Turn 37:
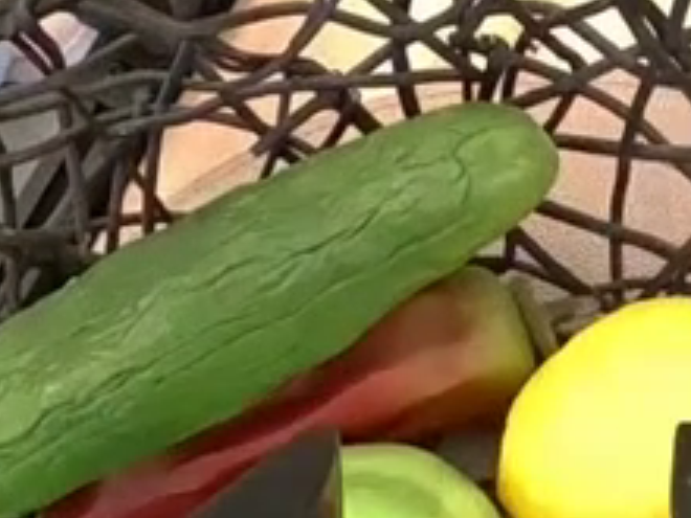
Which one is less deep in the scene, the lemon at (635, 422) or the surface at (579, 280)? lemon at (635, 422)
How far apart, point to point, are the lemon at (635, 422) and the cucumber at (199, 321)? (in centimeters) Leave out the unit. 9.0
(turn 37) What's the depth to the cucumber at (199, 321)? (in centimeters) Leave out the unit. 20.9
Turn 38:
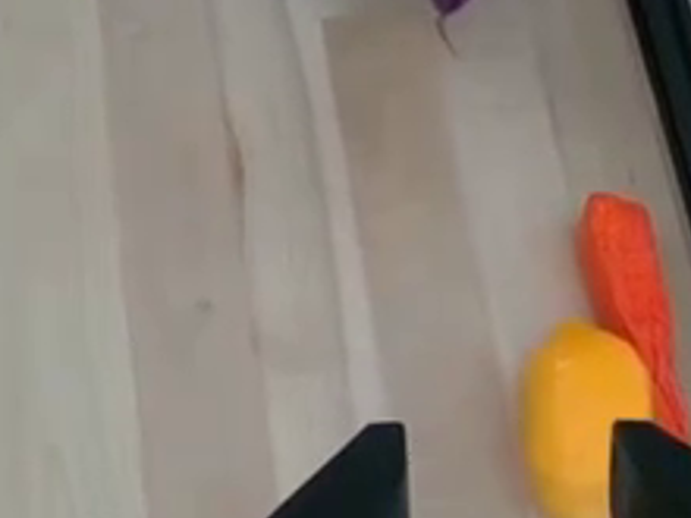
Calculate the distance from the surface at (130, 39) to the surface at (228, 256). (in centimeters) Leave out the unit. 10.7
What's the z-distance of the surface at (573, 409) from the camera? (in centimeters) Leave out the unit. 36.3
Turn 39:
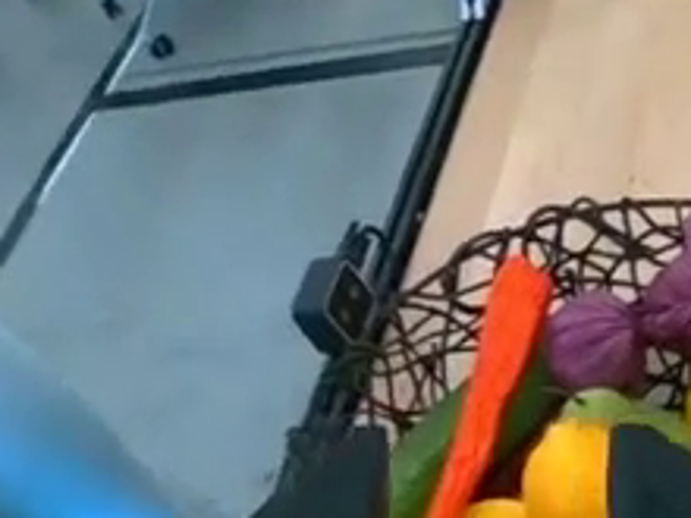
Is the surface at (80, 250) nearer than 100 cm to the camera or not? no
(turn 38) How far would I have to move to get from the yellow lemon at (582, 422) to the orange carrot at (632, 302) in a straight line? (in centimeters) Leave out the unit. 5.9
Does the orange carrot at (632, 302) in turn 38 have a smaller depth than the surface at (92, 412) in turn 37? no
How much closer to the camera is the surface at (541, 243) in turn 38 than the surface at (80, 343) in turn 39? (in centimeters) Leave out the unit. 181.0
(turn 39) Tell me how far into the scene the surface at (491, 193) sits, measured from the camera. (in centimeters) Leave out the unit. 69.8
